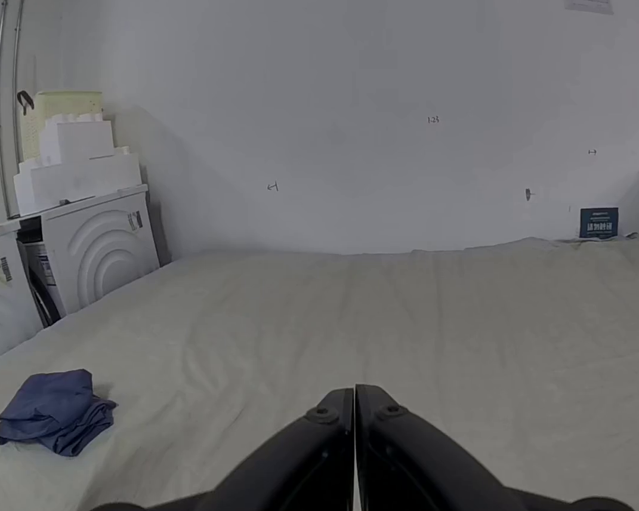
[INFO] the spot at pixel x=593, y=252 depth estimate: 835mm.
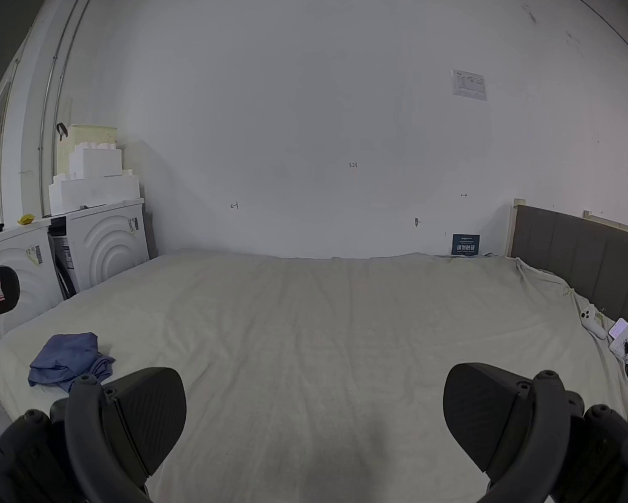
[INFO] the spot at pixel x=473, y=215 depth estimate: 1131mm.
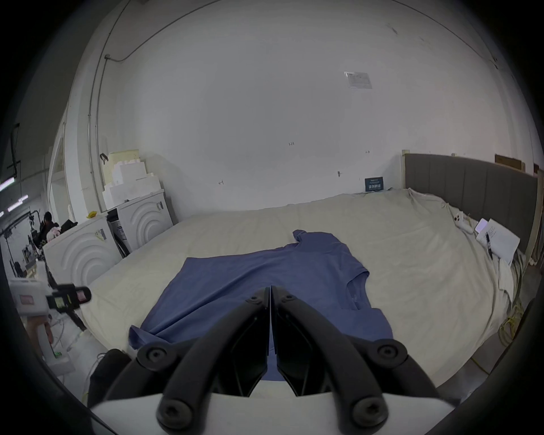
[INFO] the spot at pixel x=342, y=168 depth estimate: 1153mm.
